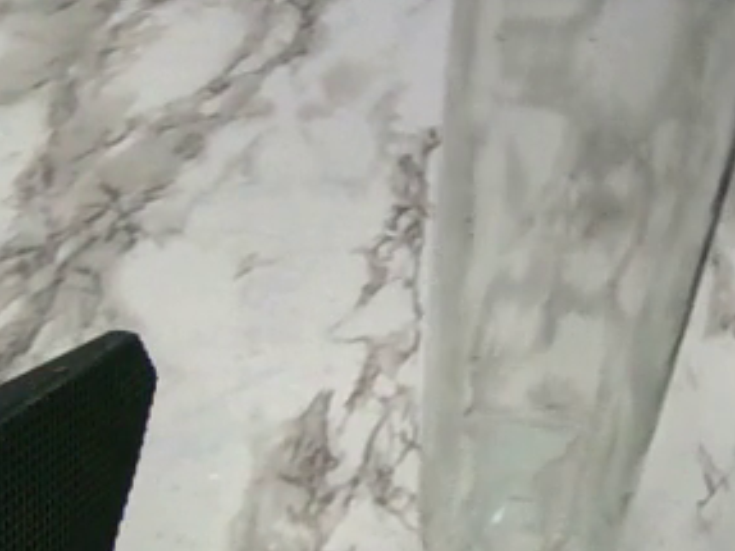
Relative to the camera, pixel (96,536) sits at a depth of 13.7 cm.
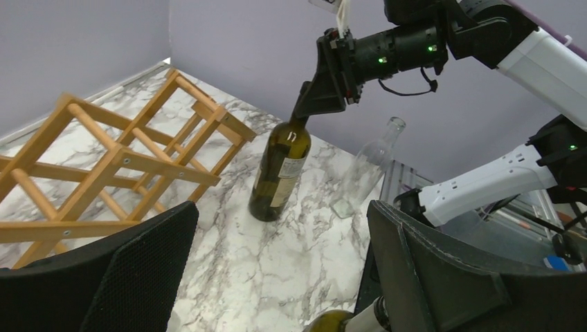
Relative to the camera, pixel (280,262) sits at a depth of 55.8 cm.
